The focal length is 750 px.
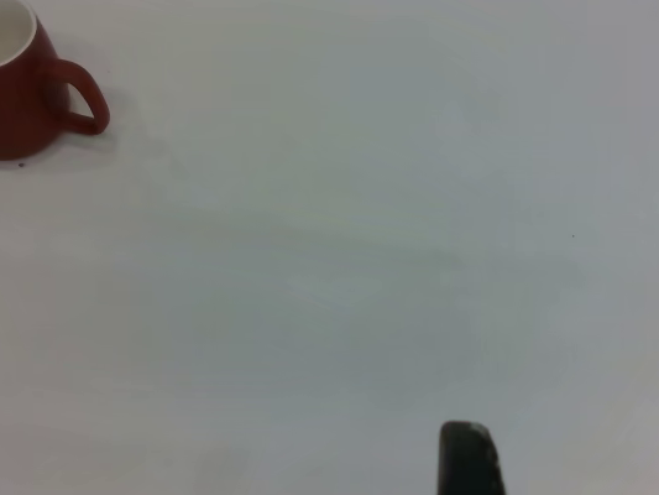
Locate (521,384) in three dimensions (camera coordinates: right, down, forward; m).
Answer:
(0.128, 0.092, 0.500)

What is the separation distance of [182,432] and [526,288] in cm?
25.7

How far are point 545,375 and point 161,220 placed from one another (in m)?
0.29

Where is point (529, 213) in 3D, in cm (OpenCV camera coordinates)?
(15.2, -2.6, 57.2)

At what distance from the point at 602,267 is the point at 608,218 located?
4.6 cm

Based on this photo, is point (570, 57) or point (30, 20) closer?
point (30, 20)

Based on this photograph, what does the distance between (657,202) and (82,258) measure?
16.99 inches

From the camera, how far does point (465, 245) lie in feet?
1.82

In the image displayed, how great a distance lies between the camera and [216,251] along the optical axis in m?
0.54

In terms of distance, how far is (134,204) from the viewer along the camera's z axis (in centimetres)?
55.1

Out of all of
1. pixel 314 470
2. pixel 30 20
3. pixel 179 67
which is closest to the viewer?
pixel 314 470

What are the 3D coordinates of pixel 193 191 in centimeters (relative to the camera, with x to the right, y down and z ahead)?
(-10.1, -4.2, 56.0)

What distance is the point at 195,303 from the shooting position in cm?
51.4

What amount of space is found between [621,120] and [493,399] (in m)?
0.28

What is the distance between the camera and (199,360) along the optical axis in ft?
1.62

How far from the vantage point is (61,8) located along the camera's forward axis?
2.110 feet

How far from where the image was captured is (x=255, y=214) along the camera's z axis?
0.55m

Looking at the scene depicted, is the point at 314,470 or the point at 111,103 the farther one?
the point at 111,103

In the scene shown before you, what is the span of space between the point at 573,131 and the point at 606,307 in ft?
0.52

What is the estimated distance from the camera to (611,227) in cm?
57.1

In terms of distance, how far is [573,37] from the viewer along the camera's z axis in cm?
67.1

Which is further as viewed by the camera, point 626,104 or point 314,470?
point 626,104

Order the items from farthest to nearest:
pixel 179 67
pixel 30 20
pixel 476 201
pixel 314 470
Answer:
pixel 179 67 → pixel 476 201 → pixel 30 20 → pixel 314 470
